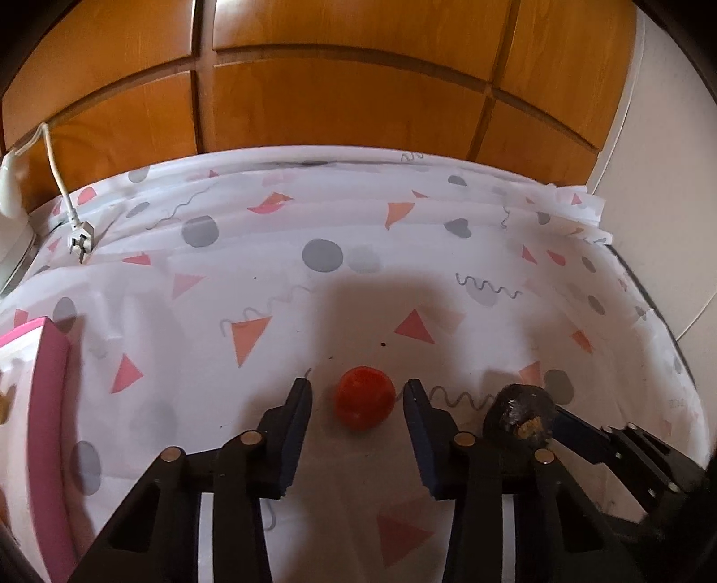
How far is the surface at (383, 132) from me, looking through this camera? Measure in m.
0.304
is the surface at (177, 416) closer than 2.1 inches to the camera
nope
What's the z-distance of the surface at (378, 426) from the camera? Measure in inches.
5.1
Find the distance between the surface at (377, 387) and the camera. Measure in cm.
12.2
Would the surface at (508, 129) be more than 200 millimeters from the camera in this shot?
yep
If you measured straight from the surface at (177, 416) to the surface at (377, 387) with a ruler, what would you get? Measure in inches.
4.0
